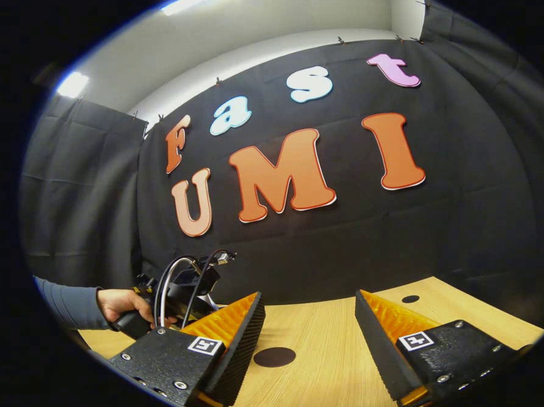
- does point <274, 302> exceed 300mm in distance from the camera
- yes
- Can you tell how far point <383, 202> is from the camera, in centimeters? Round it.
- 51cm
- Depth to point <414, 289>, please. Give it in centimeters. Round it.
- 40cm
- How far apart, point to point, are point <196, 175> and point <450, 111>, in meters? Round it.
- 1.11m
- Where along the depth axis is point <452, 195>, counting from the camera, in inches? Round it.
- 16in
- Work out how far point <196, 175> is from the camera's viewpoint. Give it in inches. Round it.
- 34in
